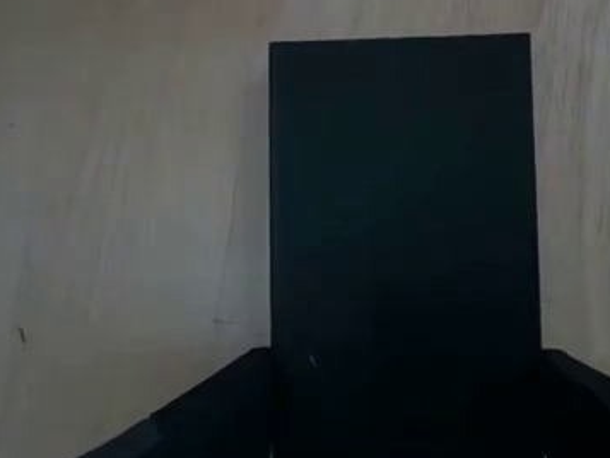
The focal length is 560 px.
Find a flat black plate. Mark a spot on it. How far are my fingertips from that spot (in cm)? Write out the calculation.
Where the fingertips would meet: at (404, 376), depth ~ 10.9 cm
Flat black plate: at (398, 229), depth ~ 9.4 cm
Forward = object depth - fingertip depth = 9.4 - 10.9 = -1.5 cm
Right of the fingertips ~ -0.2 cm
Down from the fingertips ~ -2.7 cm
Straight-line distance = sqrt(forward**2 + right**2 + down**2) = sqrt((-1.5)**2 + (-0.2)**2 + (-2.7)**2) = 3.1 cm
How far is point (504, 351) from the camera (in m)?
0.094
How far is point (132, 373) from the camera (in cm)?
10.2
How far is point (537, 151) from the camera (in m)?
0.097
